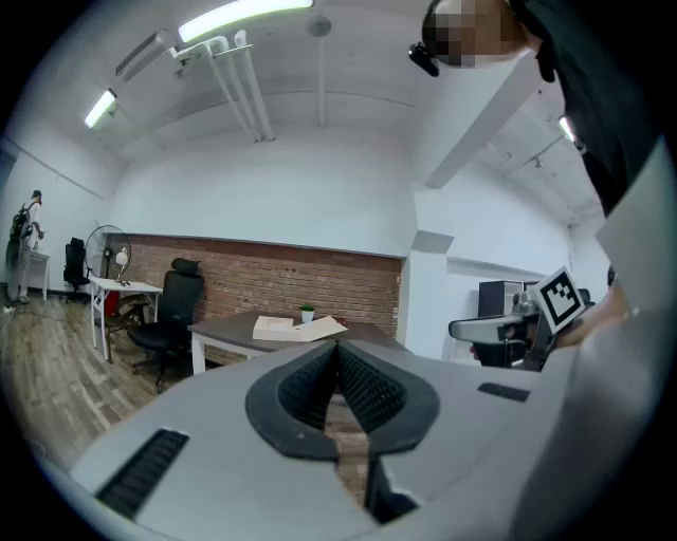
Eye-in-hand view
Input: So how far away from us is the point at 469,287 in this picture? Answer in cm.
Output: 155.9 cm.
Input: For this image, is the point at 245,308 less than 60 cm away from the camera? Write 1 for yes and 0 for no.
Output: 0
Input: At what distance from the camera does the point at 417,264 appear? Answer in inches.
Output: 55.5 in.
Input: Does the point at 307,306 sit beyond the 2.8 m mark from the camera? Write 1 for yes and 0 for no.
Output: 0
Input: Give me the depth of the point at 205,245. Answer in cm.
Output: 151.9 cm.
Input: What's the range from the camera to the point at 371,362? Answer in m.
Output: 0.077 m.
